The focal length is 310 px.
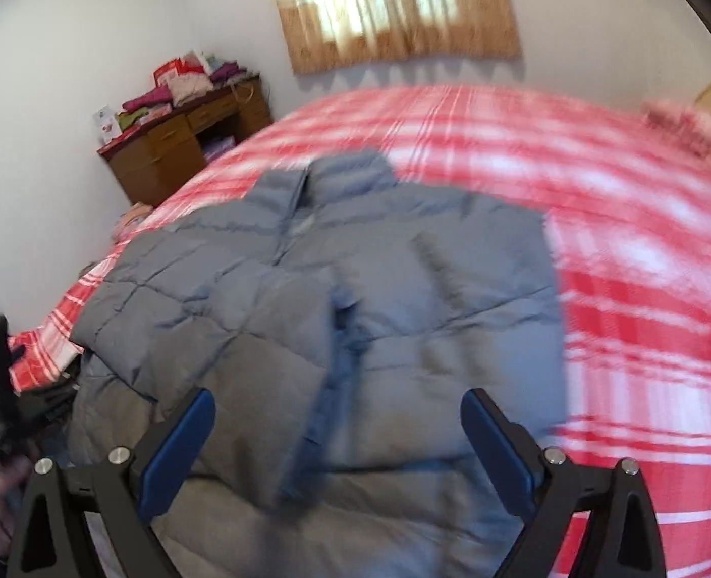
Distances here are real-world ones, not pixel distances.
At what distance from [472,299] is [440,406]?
72 millimetres

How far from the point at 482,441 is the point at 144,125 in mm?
1809

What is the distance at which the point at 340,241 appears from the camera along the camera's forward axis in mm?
253

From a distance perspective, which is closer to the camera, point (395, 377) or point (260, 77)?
point (395, 377)

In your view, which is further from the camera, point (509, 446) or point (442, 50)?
point (442, 50)

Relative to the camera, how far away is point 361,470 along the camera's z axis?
124 millimetres

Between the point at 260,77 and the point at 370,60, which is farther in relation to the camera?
the point at 260,77

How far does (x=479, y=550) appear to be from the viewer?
0.088 metres

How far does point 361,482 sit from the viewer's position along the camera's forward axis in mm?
119

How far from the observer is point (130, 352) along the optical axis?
173 mm

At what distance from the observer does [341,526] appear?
0.108 meters

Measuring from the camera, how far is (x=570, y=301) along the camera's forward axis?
19.9 centimetres

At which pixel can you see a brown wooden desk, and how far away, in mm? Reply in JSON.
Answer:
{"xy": [178, 147], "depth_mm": 1399}

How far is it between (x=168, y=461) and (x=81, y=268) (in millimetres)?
2102

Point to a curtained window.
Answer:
[394,10]

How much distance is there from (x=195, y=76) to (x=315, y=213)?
205.3 cm

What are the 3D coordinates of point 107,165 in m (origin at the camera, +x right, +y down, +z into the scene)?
(-1.572, -0.831, 1.394)

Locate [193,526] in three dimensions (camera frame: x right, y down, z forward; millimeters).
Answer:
(-83, 125, 110)

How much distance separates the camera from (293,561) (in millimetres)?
97

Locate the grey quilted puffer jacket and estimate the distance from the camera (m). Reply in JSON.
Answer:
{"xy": [419, 288], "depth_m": 0.191}
